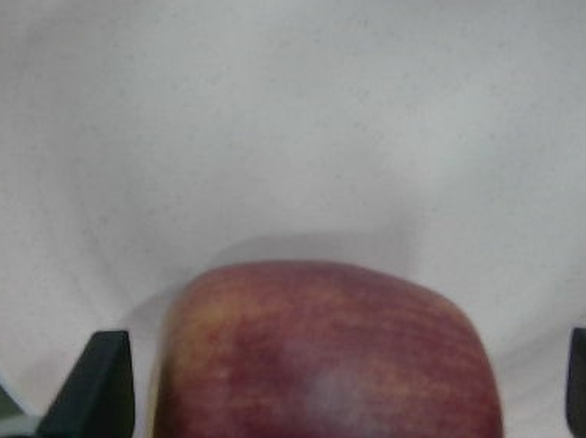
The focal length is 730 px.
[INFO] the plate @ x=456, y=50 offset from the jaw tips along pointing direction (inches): 0.6
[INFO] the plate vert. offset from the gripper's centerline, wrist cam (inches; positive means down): -2.6
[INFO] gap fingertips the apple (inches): 1.7
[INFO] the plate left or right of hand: right
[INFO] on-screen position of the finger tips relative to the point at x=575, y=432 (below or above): above
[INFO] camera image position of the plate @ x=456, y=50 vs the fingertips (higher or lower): higher
